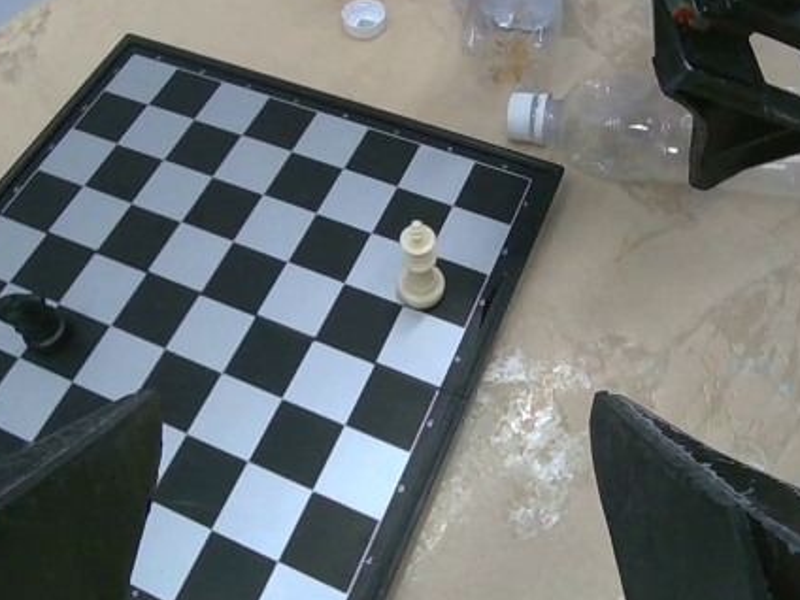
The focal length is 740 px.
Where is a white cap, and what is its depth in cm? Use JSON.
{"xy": [525, 108], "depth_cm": 45.3}
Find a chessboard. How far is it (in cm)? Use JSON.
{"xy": [206, 212], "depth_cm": 43.1}
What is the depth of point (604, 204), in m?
0.449
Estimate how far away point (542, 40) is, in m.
0.468
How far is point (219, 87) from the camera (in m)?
0.479
